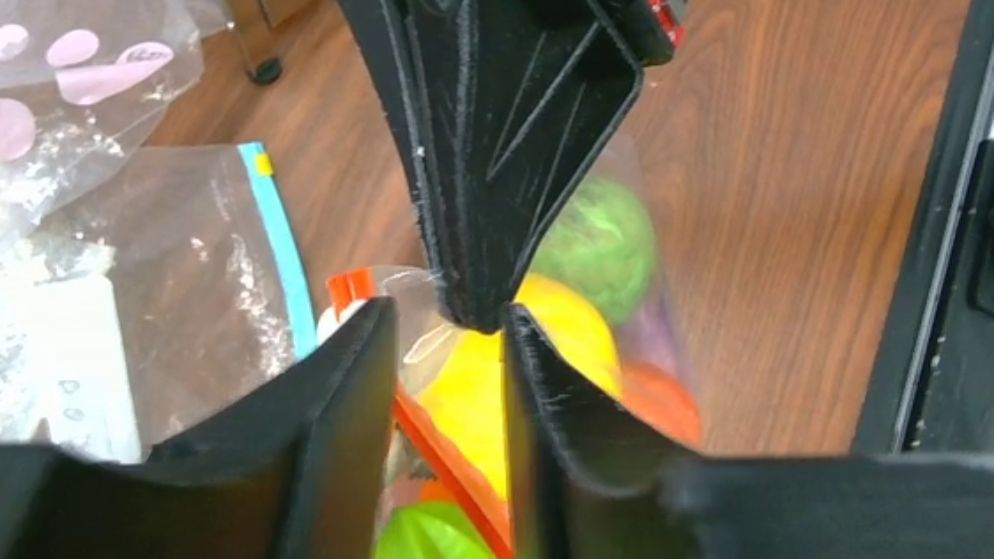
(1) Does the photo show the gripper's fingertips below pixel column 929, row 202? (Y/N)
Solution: Y
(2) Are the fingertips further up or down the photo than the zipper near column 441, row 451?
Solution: up
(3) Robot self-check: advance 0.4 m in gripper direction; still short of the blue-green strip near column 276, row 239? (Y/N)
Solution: N
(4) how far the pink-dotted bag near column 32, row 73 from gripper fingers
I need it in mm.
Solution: about 286 mm
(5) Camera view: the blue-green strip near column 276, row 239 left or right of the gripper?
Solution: left
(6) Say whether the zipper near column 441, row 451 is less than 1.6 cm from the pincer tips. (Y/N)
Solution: N
